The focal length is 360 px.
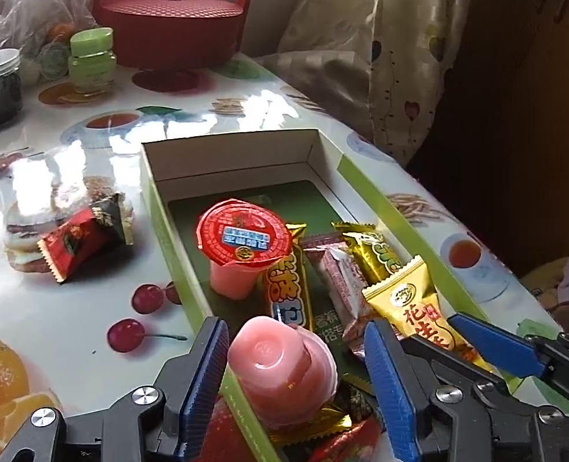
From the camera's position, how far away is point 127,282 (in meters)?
0.188

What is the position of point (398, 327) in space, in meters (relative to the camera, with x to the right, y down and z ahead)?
(0.057, 0.049, 0.168)

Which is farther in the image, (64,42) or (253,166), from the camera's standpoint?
(64,42)

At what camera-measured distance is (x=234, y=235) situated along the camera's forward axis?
17.2 centimetres

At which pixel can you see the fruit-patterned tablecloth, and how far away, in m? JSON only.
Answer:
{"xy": [6, 311], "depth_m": 0.150}

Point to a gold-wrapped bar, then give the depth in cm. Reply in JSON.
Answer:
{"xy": [290, 288], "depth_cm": 18.3}

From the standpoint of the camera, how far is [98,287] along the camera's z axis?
7.09 inches

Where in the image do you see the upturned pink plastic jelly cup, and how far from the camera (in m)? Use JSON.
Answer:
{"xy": [282, 378], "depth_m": 0.122}

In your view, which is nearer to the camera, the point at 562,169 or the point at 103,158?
the point at 103,158

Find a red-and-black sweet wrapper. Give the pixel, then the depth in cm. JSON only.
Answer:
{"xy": [82, 242], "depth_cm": 18.1}

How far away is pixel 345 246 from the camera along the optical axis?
22.1 centimetres

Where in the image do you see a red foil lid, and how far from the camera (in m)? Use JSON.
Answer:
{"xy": [241, 247], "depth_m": 0.169}

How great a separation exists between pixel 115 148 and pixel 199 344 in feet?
0.753

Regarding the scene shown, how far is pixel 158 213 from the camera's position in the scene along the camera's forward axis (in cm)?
18.7

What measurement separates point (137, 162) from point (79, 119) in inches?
3.86

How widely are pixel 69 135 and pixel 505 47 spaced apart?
922 millimetres

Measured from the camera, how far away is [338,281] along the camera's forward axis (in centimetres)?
19.8

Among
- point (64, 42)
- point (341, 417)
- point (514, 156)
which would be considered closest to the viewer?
point (341, 417)

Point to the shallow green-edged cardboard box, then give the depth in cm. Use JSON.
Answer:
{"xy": [357, 172], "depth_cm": 26.0}

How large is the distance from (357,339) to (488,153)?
2.870ft

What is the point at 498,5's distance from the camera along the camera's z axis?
0.601 meters

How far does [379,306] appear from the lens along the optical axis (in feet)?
0.595

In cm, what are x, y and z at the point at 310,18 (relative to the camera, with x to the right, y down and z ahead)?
(5.3, -46.5, 67.8)
